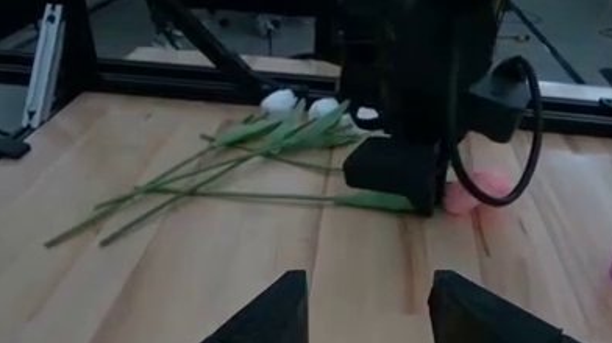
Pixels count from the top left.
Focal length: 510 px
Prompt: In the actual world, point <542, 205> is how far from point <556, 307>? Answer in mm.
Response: 141 mm

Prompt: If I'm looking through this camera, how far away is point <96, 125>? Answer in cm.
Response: 59.2 cm

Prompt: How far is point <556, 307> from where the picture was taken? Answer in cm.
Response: 36.8 cm

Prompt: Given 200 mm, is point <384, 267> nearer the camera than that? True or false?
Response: False

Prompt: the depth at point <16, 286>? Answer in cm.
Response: 37.2 cm

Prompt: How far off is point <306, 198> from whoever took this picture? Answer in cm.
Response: 47.9 cm

